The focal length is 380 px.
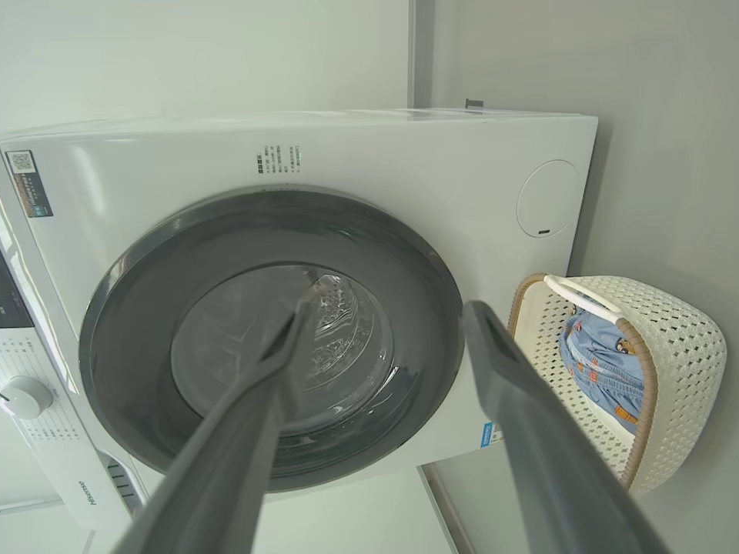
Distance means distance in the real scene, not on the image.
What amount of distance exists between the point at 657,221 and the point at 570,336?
172 mm

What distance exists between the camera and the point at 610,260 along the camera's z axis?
1.711 ft

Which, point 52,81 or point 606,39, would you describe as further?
point 52,81

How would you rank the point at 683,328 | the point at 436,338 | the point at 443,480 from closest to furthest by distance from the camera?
the point at 683,328 < the point at 436,338 < the point at 443,480

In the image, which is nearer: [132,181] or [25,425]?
[132,181]

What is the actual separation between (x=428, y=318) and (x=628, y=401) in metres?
0.251

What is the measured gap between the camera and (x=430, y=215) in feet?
1.546

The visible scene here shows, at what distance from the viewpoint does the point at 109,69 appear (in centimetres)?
81.8

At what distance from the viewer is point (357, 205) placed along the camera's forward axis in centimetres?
40.0

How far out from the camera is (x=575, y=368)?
1.554ft

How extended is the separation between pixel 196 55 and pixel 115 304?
0.707 meters

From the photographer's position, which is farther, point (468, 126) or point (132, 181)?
point (468, 126)

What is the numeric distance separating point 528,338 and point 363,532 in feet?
3.294

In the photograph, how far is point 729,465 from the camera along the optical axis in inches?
15.15

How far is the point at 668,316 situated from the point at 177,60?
1.006 meters

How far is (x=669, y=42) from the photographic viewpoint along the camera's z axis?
410 millimetres

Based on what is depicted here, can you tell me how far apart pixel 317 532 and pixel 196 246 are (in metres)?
1.176

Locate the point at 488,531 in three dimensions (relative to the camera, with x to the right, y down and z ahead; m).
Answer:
(0.331, 0.711, 0.989)

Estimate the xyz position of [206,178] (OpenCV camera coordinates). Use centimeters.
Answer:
(-16.7, -10.0, 39.4)

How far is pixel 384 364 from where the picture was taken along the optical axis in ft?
1.833

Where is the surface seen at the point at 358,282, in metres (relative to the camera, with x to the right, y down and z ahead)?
(-0.016, 0.007, 0.487)

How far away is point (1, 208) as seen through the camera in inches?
13.99

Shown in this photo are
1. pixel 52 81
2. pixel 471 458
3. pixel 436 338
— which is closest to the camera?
pixel 436 338
